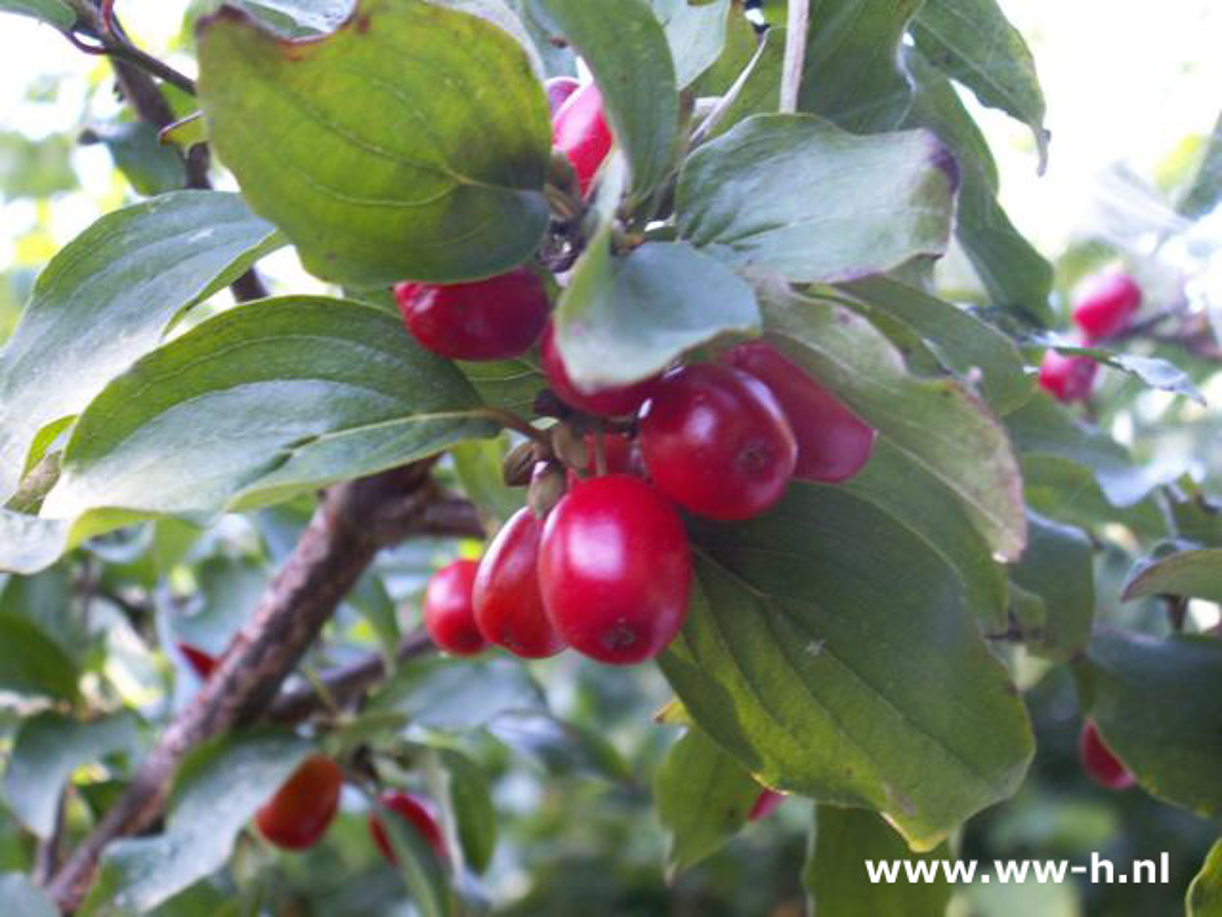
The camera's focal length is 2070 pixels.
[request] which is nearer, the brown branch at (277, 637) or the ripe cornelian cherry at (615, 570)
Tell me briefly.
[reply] I'd say the ripe cornelian cherry.
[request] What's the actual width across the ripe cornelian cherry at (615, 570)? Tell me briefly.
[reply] My estimate is 0.014 m.
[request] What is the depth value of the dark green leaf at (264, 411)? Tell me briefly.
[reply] 0.189 m, roughly.
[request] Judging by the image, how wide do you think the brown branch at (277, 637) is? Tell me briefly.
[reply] roughly 0.009 m
